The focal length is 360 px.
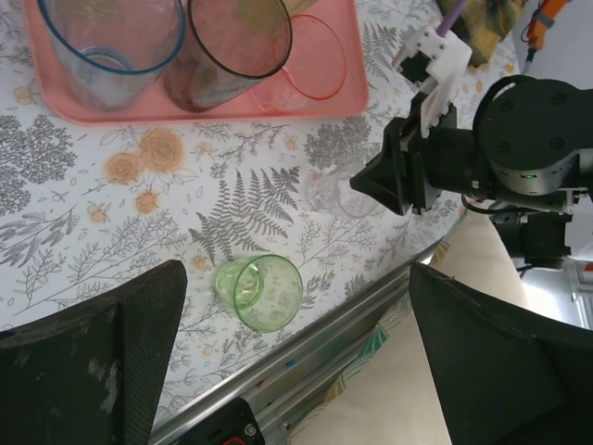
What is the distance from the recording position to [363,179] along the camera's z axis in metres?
0.391

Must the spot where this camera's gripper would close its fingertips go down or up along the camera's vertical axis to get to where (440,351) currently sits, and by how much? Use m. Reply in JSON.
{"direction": "down", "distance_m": 0.022}

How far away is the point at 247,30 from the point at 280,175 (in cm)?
17.5

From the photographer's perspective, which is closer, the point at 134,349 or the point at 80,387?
the point at 80,387

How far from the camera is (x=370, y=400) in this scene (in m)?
0.357

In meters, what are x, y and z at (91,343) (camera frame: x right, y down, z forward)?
(-0.046, 0.027, 0.082)

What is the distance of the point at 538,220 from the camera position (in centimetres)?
55.9

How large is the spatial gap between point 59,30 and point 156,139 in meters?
0.124

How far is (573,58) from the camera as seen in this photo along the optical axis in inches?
27.99

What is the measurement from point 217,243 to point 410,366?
24.5 cm

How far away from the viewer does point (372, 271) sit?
51.3cm

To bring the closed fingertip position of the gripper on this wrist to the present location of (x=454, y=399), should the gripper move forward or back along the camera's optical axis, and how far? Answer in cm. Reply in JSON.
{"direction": "back", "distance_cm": 4.4}

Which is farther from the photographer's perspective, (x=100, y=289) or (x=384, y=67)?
(x=384, y=67)

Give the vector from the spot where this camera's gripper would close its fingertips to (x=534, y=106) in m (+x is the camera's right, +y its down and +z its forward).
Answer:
(0.142, -0.088, 0.064)

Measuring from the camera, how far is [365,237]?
507 millimetres

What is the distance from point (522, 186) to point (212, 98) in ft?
0.839

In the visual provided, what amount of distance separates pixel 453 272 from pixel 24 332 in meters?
0.463

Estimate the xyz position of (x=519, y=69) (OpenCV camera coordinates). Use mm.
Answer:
(463, -315, 735)

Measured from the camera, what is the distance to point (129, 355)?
0.327 ft

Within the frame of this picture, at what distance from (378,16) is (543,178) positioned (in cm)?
41.7

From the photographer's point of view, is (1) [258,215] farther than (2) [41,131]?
Yes

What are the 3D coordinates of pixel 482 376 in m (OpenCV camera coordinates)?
(0.047, 0.038, 0.089)

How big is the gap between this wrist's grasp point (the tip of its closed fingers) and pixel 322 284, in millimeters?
327

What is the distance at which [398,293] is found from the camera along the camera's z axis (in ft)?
1.765

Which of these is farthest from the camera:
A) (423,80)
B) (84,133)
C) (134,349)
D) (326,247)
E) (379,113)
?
(379,113)

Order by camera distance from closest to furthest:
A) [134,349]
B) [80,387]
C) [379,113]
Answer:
[80,387]
[134,349]
[379,113]

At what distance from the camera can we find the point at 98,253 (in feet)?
1.111
